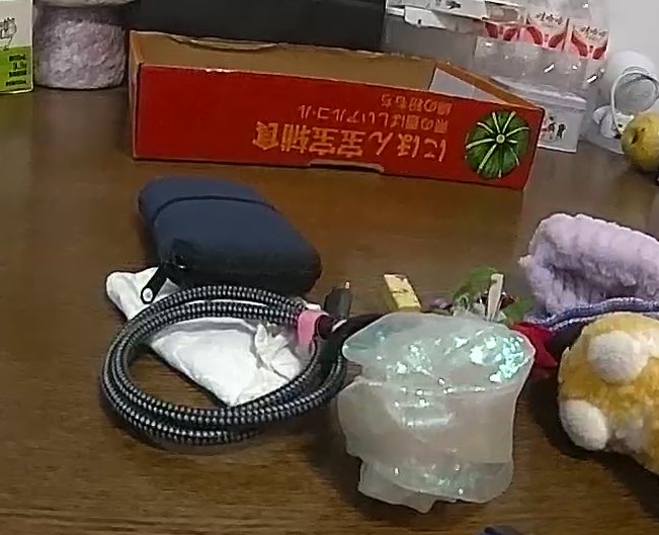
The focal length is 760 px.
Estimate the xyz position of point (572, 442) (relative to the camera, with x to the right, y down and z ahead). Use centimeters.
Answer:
(9.7, 6.7, 28.3)

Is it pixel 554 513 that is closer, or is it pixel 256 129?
pixel 554 513

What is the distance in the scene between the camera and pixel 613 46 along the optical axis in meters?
0.93

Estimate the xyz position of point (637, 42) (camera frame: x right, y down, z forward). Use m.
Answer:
(0.417, -0.306, 0.927)

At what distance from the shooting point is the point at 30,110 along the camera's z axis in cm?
65.7

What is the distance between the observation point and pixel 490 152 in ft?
1.98

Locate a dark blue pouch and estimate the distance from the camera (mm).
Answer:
[227, 245], 322 mm

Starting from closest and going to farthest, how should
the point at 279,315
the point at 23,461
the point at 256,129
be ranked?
the point at 23,461 < the point at 279,315 < the point at 256,129

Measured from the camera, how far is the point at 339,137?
56.6 centimetres

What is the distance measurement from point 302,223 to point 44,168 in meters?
0.19

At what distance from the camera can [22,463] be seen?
0.22 metres

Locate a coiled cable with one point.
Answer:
(207, 391)

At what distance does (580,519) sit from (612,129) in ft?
2.52

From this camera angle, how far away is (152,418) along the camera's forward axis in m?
0.24

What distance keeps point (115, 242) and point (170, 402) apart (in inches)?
6.99

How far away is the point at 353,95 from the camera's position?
1.815 feet

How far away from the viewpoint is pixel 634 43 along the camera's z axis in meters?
0.93

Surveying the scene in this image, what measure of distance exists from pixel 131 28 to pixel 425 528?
675mm

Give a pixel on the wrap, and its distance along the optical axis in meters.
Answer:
[429,412], 0.211 meters

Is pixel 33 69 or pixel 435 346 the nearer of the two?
pixel 435 346
